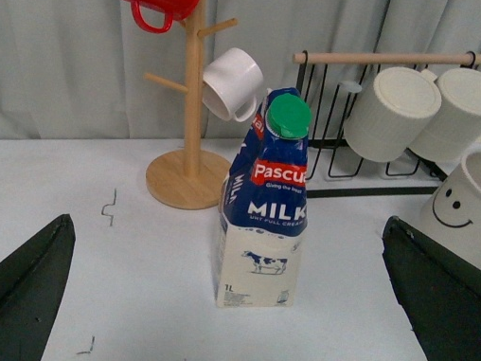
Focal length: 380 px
In the left-right direction, how far is the milk seen at (263, 209) from the fingers?
(A) left by 0.048 m (B) right by 0.048 m
Answer: (B)
distance camera the cup seen at (461, 207)
(A) 0.716 m (B) 0.358 m (C) 0.179 m
Answer: (B)
left or right to line up w/ the cup seen at (461, 207)?
(A) right (B) left
Answer: (A)
Still short of the milk seen at (263, 209) after the jaws advance 0.1 m straight ahead?
(A) No (B) Yes
Answer: (B)
